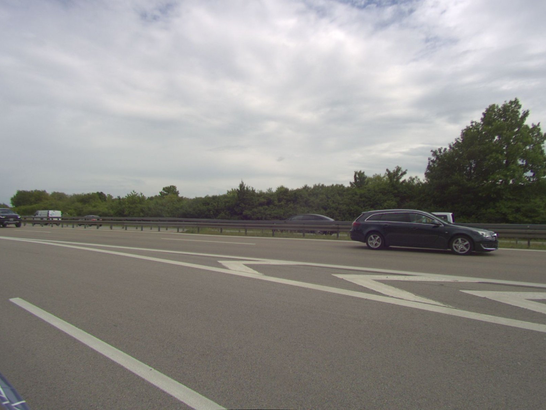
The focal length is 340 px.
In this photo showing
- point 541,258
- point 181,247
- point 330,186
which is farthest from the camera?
point 330,186

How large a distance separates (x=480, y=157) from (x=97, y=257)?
3235 centimetres

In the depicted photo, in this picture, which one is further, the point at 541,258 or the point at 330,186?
the point at 330,186

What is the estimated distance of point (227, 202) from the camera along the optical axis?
156 feet

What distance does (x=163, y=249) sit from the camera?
12831mm

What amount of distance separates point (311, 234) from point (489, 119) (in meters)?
28.0

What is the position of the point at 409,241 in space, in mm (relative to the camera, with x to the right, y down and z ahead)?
(4775, 1244, 12139)

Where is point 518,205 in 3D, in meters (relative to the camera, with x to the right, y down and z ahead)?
(21.20, 0.08, 30.18)

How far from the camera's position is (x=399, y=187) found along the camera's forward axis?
37199 mm

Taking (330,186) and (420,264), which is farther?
(330,186)

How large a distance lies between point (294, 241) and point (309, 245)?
3.45 metres

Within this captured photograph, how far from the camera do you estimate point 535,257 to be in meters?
10.7

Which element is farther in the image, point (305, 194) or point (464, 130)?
point (305, 194)

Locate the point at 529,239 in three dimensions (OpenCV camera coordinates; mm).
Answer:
(10142, 1321, 13894)

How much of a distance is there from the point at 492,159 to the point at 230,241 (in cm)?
2587

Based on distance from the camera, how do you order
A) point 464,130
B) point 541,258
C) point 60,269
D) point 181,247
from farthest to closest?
1. point 464,130
2. point 181,247
3. point 541,258
4. point 60,269

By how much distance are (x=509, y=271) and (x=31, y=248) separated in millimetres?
16092

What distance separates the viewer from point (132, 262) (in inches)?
377

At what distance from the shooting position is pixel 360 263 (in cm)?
923

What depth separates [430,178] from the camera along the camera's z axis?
33670 mm

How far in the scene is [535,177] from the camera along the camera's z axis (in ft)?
101

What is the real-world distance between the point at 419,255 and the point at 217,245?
780 cm

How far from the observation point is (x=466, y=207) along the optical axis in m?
32.6
